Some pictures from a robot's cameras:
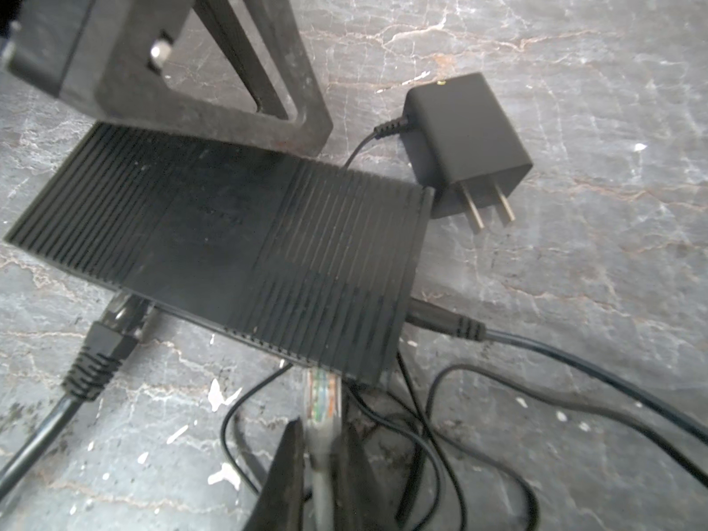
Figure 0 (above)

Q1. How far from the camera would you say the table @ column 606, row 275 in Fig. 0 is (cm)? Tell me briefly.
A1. It's 13.6 centimeters away.

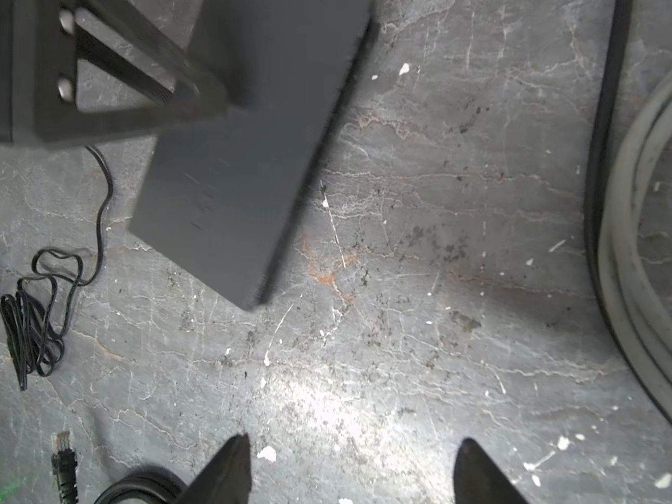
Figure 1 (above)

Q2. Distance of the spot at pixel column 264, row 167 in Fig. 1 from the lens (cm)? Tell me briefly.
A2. I'd say 19.4 centimeters.

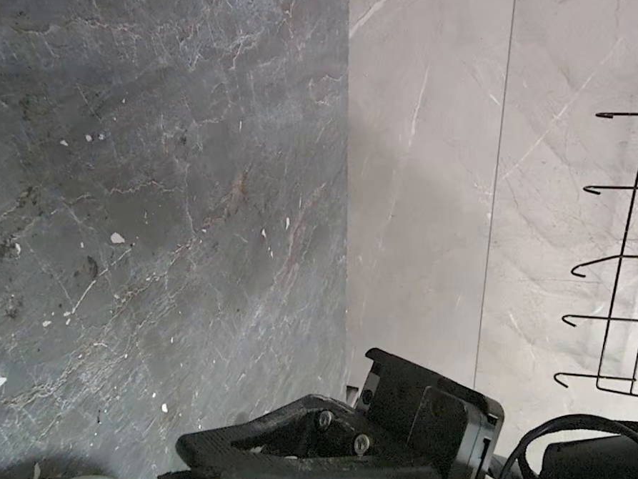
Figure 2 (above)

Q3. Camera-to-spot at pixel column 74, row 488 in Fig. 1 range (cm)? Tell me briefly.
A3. Its depth is about 24.3 centimeters.

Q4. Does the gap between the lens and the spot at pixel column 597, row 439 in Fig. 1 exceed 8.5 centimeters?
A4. Yep.

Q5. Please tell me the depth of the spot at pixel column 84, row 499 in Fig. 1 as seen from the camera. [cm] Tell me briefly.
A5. Maybe 26.9 centimeters.

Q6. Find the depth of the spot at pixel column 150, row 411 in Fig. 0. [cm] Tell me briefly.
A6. 10.3 centimeters from the camera.

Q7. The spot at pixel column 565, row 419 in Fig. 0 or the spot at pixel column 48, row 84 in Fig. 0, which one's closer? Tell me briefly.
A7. Closer: the spot at pixel column 48, row 84 in Fig. 0

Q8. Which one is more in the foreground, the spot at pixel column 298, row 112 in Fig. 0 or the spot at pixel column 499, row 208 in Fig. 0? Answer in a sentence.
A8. The spot at pixel column 298, row 112 in Fig. 0 is closer to the camera.

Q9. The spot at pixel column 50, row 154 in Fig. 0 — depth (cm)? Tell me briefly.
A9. Estimated at 14.0 centimeters.

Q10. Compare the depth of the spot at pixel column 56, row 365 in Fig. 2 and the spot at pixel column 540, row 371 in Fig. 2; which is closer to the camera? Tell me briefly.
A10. The spot at pixel column 56, row 365 in Fig. 2.

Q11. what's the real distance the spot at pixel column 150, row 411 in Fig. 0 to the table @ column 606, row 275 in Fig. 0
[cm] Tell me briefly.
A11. Best guess: 18.9 centimeters.

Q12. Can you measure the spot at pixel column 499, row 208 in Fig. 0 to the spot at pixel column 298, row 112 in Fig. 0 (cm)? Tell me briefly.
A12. ~9.8 centimeters

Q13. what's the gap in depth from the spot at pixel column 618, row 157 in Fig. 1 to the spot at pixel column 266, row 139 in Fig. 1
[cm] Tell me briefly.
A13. Close to 6.5 centimeters.

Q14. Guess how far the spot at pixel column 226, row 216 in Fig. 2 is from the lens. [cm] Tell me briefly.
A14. Close to 33.8 centimeters.

